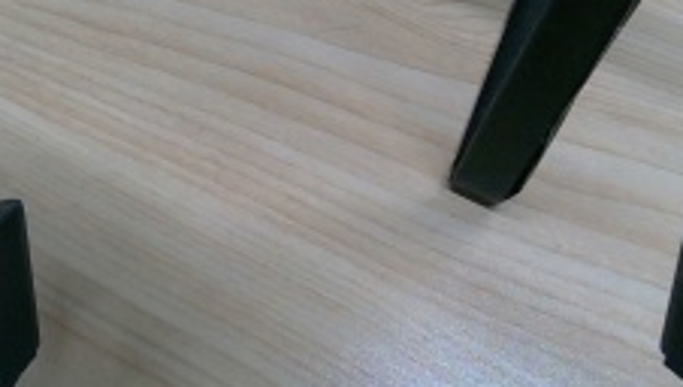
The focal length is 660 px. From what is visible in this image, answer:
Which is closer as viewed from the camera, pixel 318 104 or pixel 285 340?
pixel 285 340

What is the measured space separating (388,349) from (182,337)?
38 millimetres

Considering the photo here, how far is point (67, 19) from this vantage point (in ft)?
0.531

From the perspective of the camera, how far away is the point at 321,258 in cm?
13.5

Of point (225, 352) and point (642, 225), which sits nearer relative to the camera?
point (225, 352)

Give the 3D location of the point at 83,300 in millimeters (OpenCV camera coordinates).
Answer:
(-47, 20, 117)

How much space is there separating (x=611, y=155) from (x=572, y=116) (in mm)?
15

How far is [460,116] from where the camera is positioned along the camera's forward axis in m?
0.172

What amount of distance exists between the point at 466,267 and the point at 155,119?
77mm

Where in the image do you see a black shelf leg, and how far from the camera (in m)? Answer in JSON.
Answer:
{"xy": [572, 7], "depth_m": 0.111}

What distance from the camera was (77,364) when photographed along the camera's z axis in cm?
11.0

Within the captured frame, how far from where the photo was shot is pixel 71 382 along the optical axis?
108mm

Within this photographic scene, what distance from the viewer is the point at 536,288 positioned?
0.143m

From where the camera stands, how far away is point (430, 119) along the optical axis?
0.169m

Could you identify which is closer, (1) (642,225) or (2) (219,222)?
(2) (219,222)

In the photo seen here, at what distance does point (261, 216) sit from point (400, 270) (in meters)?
0.031

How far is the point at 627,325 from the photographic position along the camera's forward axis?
0.468 feet

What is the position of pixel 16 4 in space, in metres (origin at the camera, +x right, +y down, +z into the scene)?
(-0.084, -0.049, 0.161)
